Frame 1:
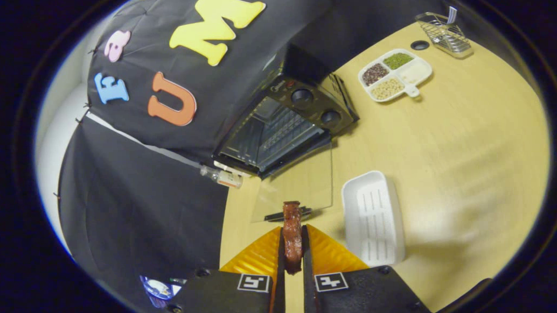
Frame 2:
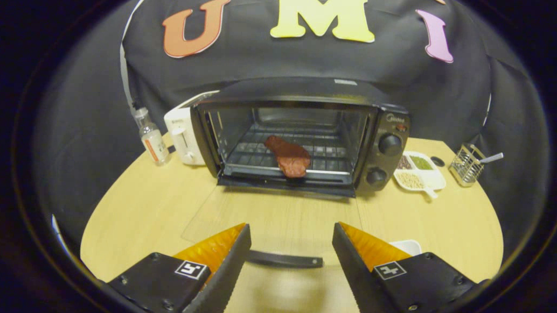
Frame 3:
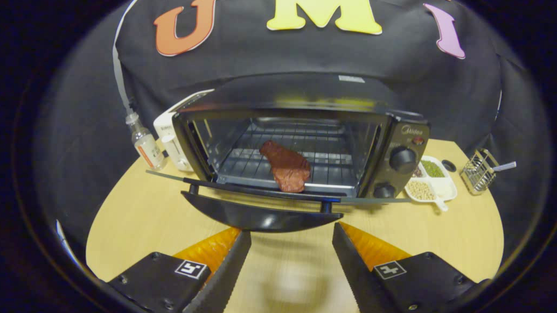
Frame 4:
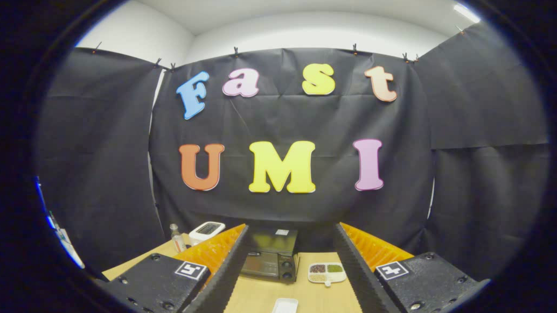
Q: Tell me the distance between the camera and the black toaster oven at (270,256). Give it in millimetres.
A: 432
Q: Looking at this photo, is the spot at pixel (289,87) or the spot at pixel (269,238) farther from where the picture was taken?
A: spot at pixel (289,87)
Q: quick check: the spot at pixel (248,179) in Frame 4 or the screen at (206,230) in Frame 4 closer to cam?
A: screen at (206,230) in Frame 4
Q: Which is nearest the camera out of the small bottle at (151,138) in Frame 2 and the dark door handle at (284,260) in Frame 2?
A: dark door handle
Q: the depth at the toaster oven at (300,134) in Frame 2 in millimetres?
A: 425
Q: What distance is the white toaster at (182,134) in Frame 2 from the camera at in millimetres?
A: 348
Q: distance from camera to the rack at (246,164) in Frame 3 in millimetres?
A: 320
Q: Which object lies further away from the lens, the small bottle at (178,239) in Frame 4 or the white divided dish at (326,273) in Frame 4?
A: small bottle
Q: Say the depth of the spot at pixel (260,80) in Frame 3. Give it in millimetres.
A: 308
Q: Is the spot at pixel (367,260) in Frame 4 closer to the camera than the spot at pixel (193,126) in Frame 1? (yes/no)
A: Yes
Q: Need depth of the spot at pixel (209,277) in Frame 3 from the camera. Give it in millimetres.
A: 65
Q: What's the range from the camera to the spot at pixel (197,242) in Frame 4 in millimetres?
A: 504
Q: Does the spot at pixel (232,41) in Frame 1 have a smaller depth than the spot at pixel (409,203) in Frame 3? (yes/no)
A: No
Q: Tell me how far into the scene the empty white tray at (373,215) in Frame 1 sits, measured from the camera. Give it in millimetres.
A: 211
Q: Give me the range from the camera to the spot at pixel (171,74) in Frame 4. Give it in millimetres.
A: 888
